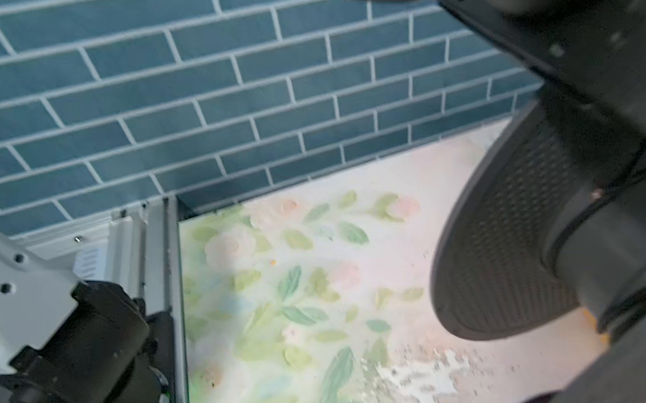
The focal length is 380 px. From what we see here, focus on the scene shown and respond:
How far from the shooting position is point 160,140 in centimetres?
56.7

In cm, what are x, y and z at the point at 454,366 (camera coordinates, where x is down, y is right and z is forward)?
(15.1, 12.9, 35.0)

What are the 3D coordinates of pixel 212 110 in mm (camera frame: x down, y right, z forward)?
(-112, -144, 562)

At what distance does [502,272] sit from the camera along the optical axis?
0.542 feet

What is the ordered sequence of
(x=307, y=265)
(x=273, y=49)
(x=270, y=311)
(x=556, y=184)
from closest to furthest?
(x=556, y=184) < (x=270, y=311) < (x=307, y=265) < (x=273, y=49)

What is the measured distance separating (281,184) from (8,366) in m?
0.447

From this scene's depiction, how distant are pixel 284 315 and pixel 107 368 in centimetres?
18.2

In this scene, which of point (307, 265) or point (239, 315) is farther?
point (307, 265)

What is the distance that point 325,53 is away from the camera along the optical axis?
0.559m

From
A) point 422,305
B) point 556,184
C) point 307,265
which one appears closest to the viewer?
point 556,184

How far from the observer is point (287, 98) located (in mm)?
580

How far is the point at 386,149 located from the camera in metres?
0.681

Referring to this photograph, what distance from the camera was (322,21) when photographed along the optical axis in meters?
0.533

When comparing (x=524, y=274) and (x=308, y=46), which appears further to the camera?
(x=308, y=46)

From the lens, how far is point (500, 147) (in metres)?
0.124

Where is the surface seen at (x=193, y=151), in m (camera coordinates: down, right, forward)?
(-0.063, -0.179, 0.589)

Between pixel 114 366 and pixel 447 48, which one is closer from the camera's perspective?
pixel 114 366

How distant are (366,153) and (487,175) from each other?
548mm

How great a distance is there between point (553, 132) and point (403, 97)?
0.526 m

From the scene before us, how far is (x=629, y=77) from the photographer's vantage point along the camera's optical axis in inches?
2.75

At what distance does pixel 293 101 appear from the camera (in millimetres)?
585

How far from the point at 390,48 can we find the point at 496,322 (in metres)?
0.470

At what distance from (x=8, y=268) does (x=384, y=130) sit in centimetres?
51.8
